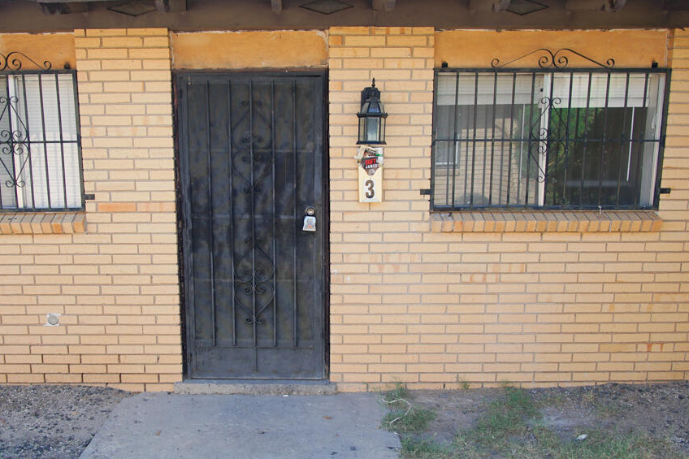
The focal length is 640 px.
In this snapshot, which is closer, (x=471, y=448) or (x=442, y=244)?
(x=471, y=448)

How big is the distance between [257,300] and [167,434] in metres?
1.17

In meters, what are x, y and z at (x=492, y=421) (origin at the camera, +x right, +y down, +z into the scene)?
(0.96, 1.26, 4.20)

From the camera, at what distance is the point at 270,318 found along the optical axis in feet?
15.4

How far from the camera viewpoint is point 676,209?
15.5 feet

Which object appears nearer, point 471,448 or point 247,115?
point 471,448

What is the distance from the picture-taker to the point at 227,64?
14.7 ft

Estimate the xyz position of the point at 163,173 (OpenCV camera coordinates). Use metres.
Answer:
(-1.28, -0.39, 4.44)

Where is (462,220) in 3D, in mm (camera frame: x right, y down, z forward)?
(826, -58, 4583)

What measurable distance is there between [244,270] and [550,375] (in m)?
2.40

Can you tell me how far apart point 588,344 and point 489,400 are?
87 centimetres

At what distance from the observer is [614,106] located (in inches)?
188

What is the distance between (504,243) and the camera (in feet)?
15.2

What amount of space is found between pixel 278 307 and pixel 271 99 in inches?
59.3

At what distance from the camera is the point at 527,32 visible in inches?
182

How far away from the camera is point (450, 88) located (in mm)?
4674

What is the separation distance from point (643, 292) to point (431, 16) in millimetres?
2497

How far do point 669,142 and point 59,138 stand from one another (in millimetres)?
4359

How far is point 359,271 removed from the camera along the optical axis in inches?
180

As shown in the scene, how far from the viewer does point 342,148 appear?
176 inches
